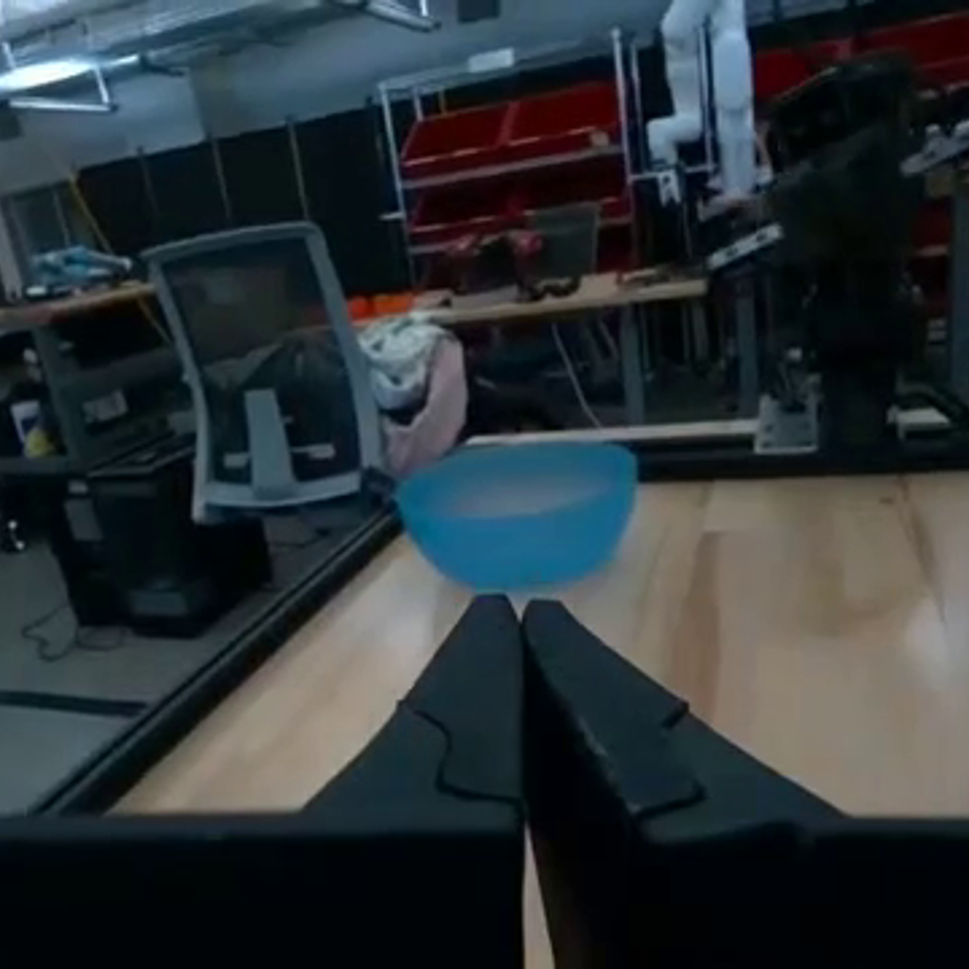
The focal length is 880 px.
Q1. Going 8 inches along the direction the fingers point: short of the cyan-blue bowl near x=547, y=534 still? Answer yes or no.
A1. Yes

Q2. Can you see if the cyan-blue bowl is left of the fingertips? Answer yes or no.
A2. No

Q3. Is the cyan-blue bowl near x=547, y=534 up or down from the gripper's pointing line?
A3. Down

